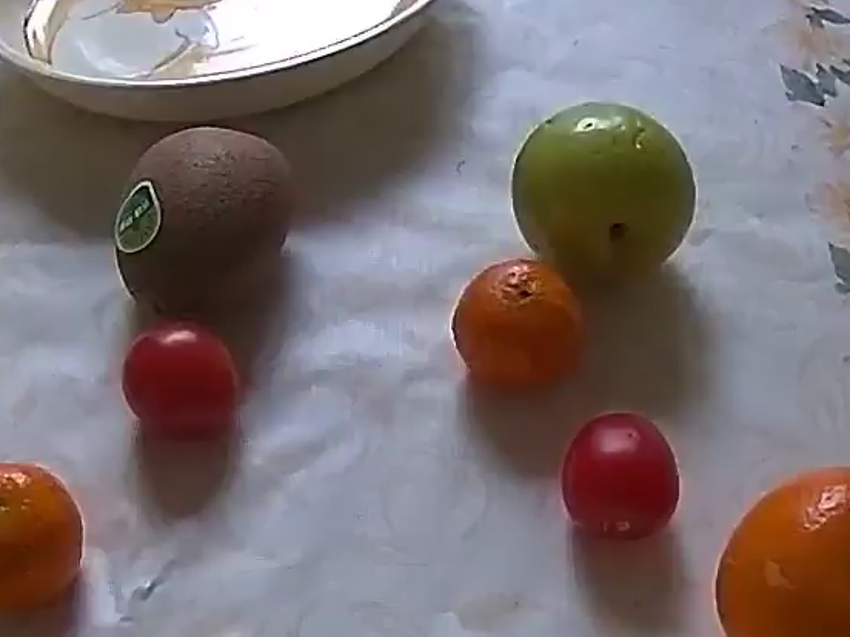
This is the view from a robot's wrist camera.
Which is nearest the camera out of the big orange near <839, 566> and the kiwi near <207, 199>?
big orange
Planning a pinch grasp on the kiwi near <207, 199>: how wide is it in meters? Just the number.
0.050
